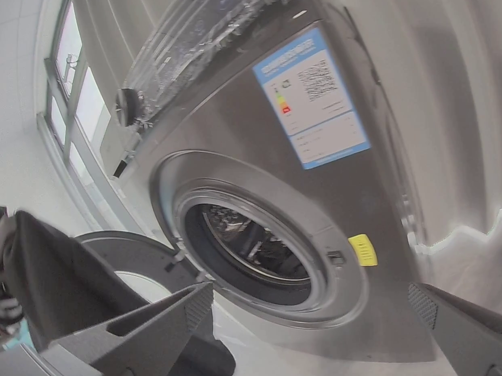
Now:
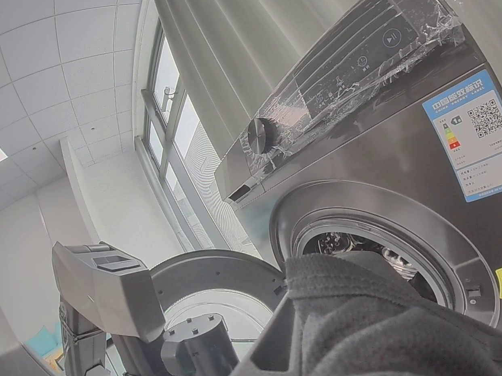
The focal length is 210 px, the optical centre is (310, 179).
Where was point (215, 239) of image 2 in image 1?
[128, 224]
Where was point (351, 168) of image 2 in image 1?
[200, 137]
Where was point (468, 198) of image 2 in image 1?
[306, 165]
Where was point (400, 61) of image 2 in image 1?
[229, 23]
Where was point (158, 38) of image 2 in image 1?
[65, 0]
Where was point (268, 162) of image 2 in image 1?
[135, 135]
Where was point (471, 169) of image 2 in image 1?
[305, 134]
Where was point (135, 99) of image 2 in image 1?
[37, 70]
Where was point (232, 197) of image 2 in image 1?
[115, 174]
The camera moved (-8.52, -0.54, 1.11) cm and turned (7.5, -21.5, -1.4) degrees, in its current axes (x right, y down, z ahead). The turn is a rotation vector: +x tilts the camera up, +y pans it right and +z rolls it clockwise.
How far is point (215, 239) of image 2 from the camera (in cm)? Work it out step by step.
Match in image 1: (128, 224)
Lens distortion: too large to triangulate
Depth by eye ≈ 264.4 cm
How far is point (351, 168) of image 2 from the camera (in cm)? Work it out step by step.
Match in image 1: (200, 137)
Lens distortion: too large to triangulate
Depth by eye ≈ 25.5 cm
